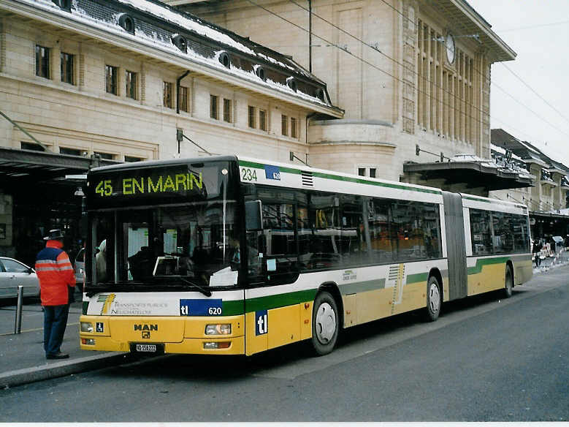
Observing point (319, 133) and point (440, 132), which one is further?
point (440, 132)

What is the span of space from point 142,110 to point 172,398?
22616mm

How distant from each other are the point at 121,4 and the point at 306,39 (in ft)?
69.2

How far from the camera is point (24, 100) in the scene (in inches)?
962

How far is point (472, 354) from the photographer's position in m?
11.0

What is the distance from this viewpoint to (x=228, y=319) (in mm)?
8883

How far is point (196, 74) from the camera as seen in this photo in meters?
32.1

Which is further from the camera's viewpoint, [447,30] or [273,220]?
[447,30]

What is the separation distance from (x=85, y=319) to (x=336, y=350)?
161 inches

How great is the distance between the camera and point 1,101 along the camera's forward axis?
77.6 feet

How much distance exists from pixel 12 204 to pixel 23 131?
304 cm

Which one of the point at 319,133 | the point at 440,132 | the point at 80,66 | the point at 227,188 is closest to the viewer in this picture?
the point at 227,188

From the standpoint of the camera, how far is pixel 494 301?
20.5m

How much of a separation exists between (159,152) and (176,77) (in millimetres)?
3487

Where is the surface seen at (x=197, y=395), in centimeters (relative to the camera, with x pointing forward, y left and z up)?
(833, 98, -206)

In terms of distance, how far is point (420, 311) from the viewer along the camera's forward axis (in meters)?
16.1

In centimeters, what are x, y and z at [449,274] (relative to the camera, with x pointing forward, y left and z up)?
(1684, -378, -140)

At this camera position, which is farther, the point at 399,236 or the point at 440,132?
the point at 440,132

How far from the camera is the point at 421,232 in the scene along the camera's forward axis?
1549cm

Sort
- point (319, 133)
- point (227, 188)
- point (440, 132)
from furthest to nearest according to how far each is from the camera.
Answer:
1. point (440, 132)
2. point (319, 133)
3. point (227, 188)

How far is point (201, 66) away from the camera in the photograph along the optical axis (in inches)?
1240

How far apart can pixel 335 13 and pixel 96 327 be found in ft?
131

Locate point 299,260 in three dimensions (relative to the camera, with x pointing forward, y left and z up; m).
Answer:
(10.55, -0.22, -0.67)
